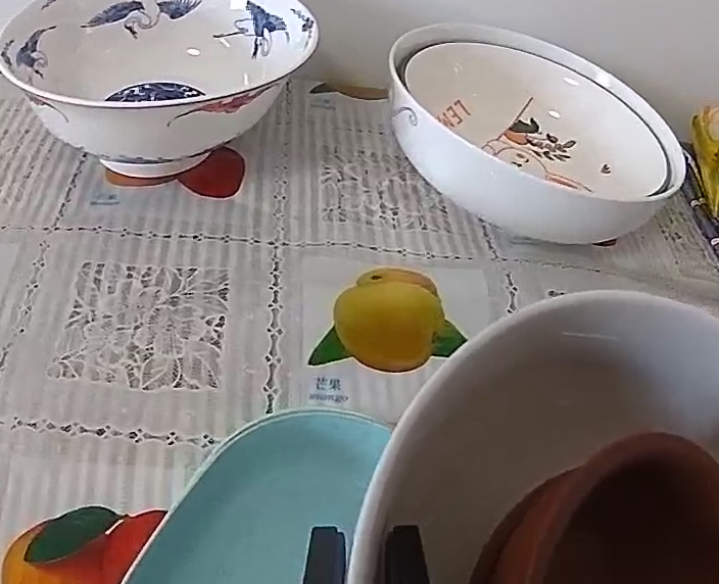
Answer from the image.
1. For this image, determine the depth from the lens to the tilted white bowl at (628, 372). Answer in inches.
5.1 inches.
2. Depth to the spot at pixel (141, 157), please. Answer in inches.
12.1 inches.
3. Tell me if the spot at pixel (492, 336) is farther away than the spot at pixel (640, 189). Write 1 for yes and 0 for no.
0
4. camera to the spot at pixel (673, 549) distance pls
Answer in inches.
4.4 inches.
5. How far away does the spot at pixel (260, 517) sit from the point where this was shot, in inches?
8.6 inches.
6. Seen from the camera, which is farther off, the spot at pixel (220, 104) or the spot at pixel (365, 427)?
The spot at pixel (220, 104).
